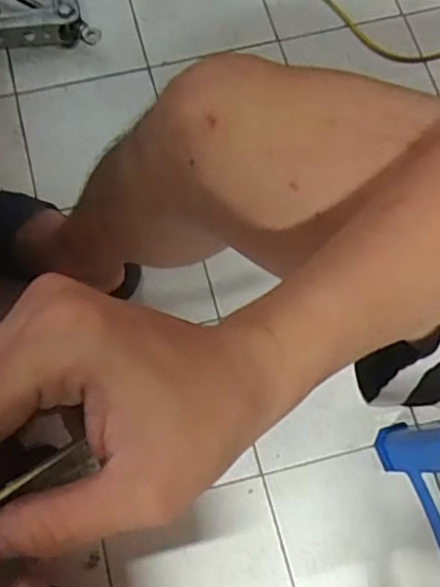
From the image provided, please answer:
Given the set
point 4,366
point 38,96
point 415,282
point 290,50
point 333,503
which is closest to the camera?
point 4,366

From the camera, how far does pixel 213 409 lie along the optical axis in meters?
0.19

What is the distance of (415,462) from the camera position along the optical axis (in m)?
0.66

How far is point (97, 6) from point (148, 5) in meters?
0.08

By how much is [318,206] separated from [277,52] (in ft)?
2.27

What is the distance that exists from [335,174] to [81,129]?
627 mm

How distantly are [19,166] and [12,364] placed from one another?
2.291 feet

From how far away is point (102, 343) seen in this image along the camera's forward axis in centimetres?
18.0

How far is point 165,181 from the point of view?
363 mm

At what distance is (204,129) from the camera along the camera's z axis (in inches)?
12.21

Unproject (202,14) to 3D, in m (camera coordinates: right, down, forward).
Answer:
(-0.027, -0.421, 0.929)

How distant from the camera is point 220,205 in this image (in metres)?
0.33

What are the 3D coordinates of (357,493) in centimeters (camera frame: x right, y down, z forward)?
(16.2, 23.7, 72.1)

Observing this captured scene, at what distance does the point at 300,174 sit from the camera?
0.31 meters

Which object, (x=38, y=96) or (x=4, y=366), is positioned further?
(x=38, y=96)

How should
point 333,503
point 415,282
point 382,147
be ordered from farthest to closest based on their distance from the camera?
point 333,503 > point 382,147 > point 415,282

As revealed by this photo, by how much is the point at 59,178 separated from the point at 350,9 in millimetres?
507

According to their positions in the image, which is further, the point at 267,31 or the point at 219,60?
the point at 267,31

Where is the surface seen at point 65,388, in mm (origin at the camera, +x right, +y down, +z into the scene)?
(-46, 28, 178)

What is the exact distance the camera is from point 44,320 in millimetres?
175

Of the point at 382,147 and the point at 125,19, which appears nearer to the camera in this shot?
the point at 382,147

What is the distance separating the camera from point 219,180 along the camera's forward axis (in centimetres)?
31.4

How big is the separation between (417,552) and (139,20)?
803mm
